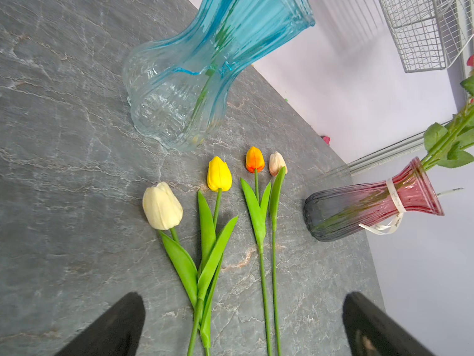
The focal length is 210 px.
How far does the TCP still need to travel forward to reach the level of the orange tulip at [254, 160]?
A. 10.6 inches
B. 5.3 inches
A
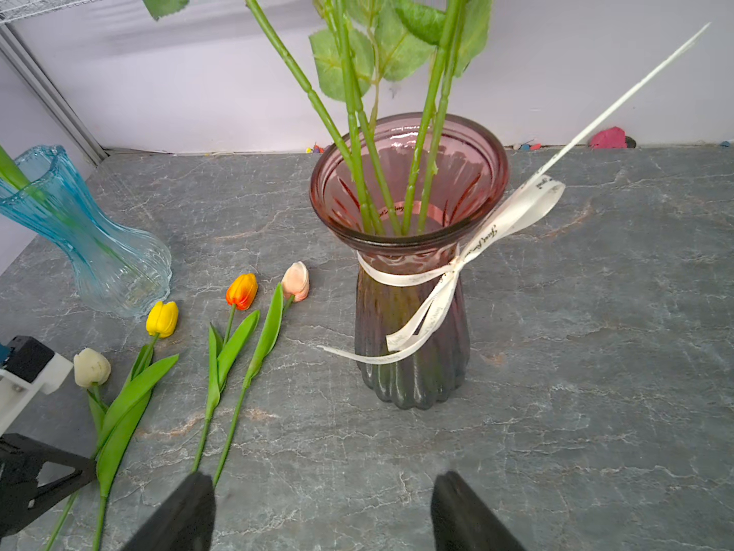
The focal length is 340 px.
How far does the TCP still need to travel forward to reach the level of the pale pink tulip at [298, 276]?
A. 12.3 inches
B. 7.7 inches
A
